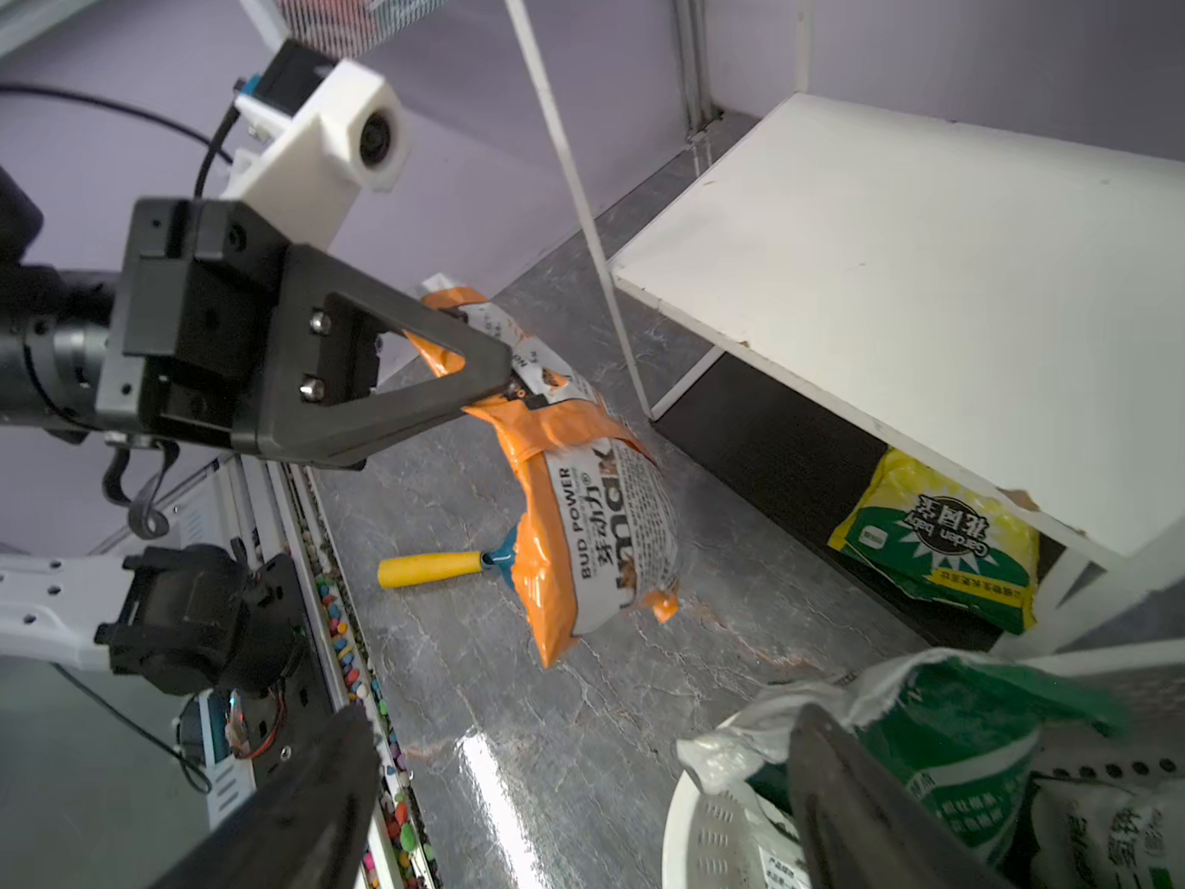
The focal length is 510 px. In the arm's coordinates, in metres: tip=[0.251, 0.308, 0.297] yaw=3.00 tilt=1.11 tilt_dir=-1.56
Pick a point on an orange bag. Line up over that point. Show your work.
Orange bag: at (598, 526)
Going straight down, the gripper lands at: (695, 805)
Gap right in the picture ≈ -0.009 m
Gap up in the picture ≈ 0.069 m
Picture right, in the arm's axes = (cos(yaw), sin(yaw)) = (cos(3.00), sin(3.00)) = (-0.990, 0.141)
Picture up, in the arm's axes = (-sin(yaw), cos(yaw)) = (-0.141, -0.990)
Move = gap right × picture right + gap up × picture up = -0.009 × (-0.990, 0.141) + 0.069 × (-0.141, -0.990) = (-0.001, -0.070) m
Goal = tip + move = (0.251, 0.308) + (-0.001, -0.070) = (0.250, 0.238) m
Length of the move = √((-0.001)² + (-0.070)²) = 0.070 m
Lined up already (within 0.02 m)? 0.070 ≥ 0.02, so no
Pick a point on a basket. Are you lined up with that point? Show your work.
Basket: at (1179, 679)
Going straight down, the gripper lands at: (695, 805)
Gap right in the picture ≈ 0.216 m
Gap up in the picture ≈ 0.042 m
Picture right, in the arm's axes = (cos(yaw), sin(yaw)) = (cos(3.00), sin(3.00)) = (-0.990, 0.141)
Picture up, in the arm's axes = (-sin(yaw), cos(yaw)) = (-0.141, -0.990)
Move = gap right × picture right + gap up × picture up = 0.216 × (-0.990, 0.141) + 0.042 × (-0.141, -0.990) = (-0.220, -0.011) m
Goal = tip + move = (0.251, 0.308) + (-0.220, -0.011) = (0.031, 0.297) m
Length of the move = √((-0.220)² + (-0.011)²) = 0.220 m
Lined up (within 0.02 m)? 0.220 ≥ 0.02, so no
